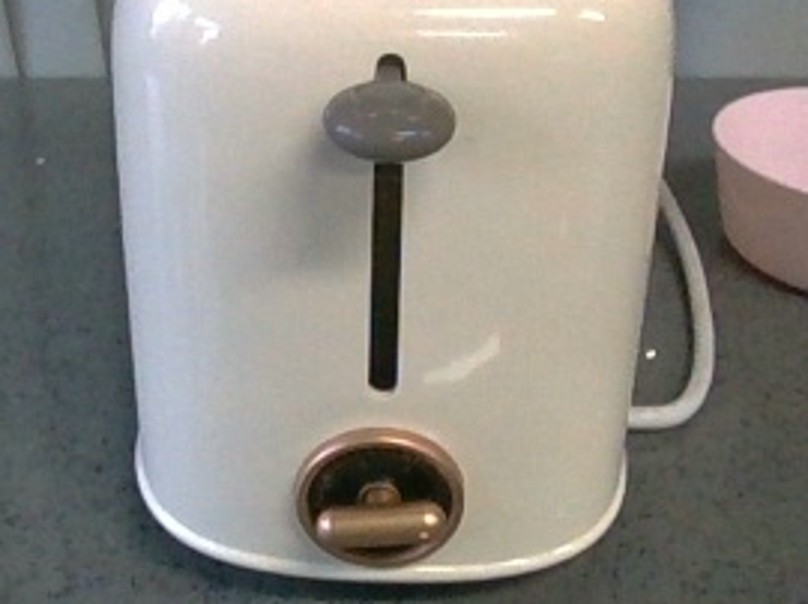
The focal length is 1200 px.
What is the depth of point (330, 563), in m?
0.290
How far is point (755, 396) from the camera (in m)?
0.384
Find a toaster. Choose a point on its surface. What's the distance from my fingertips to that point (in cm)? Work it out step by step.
Where the fingertips would meet: at (411, 528), depth ≈ 10.2 cm
Toaster: at (390, 124), depth ≈ 21.6 cm
Forward = object depth - fingertip depth = 21.6 - 10.2 = 11.4 cm
Right of the fingertips ≈ 0.6 cm
Down from the fingertips ≈ -4.9 cm
Distance = √(forward² + right² + down²) = √(11.4² + 0.6² + (-4.9)²) = 12.4 cm
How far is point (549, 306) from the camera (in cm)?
26.0
